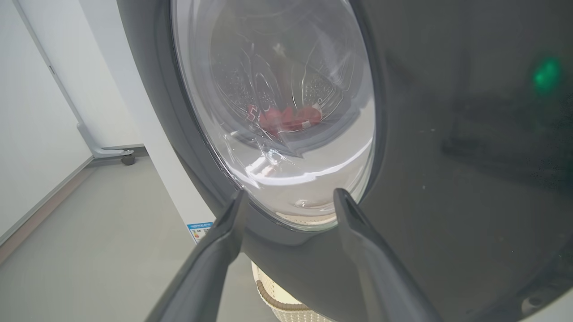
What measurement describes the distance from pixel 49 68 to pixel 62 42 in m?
0.120

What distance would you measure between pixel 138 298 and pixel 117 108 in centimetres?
77.3

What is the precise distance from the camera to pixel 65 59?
2.416 ft

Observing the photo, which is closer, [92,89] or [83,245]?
[83,245]

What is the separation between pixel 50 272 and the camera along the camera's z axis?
0.474 m

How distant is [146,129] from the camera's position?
379 mm

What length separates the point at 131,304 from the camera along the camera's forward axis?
44.1cm

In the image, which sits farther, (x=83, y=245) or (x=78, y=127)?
(x=78, y=127)

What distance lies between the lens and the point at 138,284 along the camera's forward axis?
47.5 cm

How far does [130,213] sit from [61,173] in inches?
17.35

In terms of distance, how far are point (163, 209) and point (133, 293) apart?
24.5 cm

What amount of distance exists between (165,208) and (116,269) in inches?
7.84

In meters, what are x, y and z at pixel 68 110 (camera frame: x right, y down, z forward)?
(-0.879, -0.247, 0.828)

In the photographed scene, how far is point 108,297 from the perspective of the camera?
44.7cm

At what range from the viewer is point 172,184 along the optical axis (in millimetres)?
456

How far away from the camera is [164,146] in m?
0.403

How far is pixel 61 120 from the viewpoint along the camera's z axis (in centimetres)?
80.1

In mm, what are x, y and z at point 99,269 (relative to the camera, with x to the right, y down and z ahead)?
(-443, 231, 491)

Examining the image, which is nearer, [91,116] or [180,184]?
[180,184]

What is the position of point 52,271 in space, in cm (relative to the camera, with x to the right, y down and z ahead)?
(-55.0, 23.4, 47.4)

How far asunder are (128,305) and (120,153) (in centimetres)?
68.6
